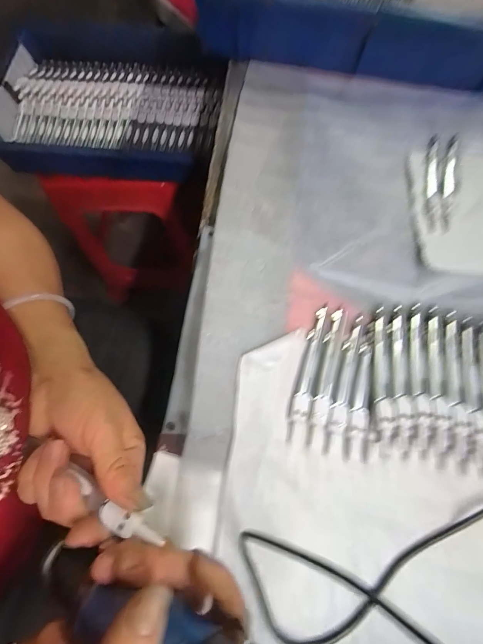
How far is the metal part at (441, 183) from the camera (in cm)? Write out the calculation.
Endpoints: (435, 135), (435, 231)
Actual size ≈ 10.4 cm
Size in pixels = 231 − 135 = 96 px
Focal length ≈ 300 px
Depth = focal length × actual size / size in pixels = 300 × 10.4 / 96 = 32.5 cm
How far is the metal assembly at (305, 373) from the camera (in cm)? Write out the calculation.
Endpoints: (315, 315), (291, 440)
Actual size ≈ 11.3 cm
Size in pixels = √((315 − 291)² + (440 − 315)²) = 127 px
Depth = focal length × actual size / size in pixels = 300 × 11.3 / 127 = 26.7 cm
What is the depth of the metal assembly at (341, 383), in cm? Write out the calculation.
Endpoints: (361, 315), (324, 451)
Actual size ≈ 12.6 cm
Size in pixels = √((361 − 324)² + (451 − 315)²) = 141 px
Depth = focal length × actual size / size in pixels = 300 × 12.6 / 141 = 26.8 cm
